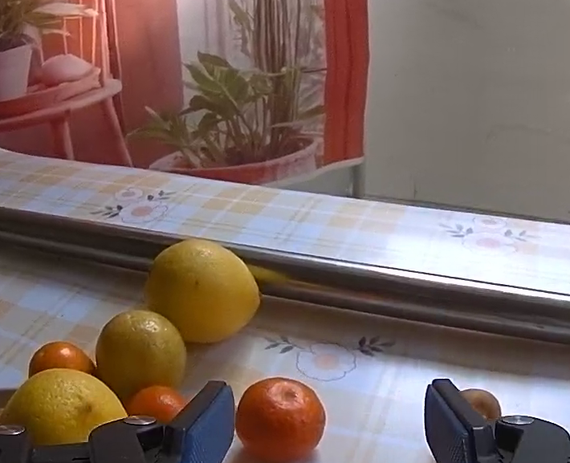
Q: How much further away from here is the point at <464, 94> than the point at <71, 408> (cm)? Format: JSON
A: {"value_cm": 111.7}
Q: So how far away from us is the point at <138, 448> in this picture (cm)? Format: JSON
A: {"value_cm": 8.9}
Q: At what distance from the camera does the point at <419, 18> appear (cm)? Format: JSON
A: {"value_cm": 127.6}
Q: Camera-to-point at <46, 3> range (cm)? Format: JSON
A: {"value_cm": 87.7}
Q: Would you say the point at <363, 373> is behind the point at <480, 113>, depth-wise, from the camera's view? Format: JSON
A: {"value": false}
